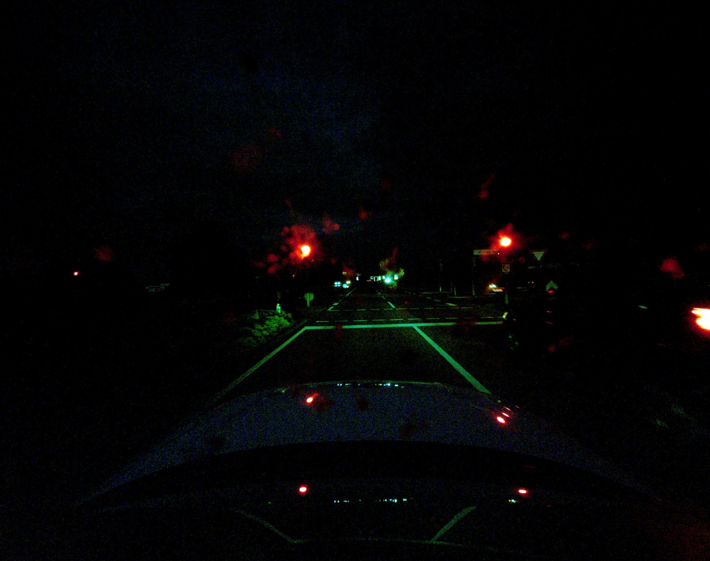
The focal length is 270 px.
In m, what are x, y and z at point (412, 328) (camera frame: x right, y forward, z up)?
(1.61, 8.07, -1.48)

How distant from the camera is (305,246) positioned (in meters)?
14.5

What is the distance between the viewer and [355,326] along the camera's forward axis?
28.2 ft

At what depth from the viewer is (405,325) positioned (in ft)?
28.7

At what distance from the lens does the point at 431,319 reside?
386 inches

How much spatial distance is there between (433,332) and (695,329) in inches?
208

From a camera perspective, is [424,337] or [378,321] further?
[378,321]

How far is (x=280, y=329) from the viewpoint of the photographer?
24.4 ft

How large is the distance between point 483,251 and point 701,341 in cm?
2077

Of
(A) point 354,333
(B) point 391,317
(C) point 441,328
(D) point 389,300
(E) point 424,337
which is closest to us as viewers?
(E) point 424,337

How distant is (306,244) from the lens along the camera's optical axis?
587 inches

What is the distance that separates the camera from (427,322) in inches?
363

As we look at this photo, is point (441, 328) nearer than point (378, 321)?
Yes

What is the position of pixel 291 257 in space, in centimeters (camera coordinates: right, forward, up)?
(-1033, 4025, 314)

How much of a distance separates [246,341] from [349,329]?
3.40 meters

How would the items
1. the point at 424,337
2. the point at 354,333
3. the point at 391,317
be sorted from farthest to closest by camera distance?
1. the point at 391,317
2. the point at 354,333
3. the point at 424,337

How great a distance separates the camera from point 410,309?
13.5 metres

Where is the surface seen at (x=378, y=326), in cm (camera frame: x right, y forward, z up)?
(60, 871, -152)

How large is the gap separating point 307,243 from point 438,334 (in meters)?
9.99

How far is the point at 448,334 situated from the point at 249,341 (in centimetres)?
500

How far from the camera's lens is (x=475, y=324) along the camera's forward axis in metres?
8.65

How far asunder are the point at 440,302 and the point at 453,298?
3742mm

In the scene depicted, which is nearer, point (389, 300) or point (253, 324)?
point (253, 324)
